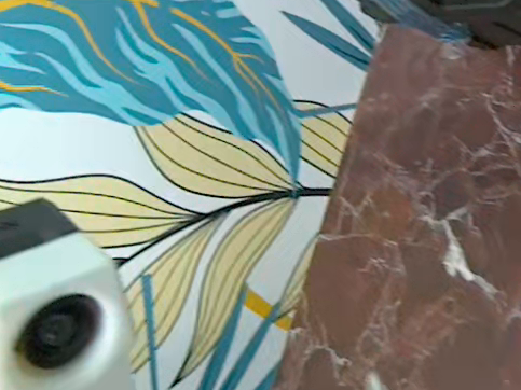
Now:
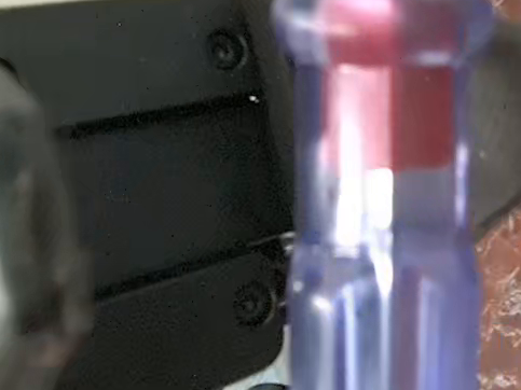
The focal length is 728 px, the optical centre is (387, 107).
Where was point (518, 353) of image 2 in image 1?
out of view
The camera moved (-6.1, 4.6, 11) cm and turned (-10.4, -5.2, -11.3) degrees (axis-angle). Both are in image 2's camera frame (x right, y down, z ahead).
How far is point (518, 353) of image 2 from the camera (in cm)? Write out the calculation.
In image 1: out of view, so can't triangulate
Estimated depth: about 44.6 cm
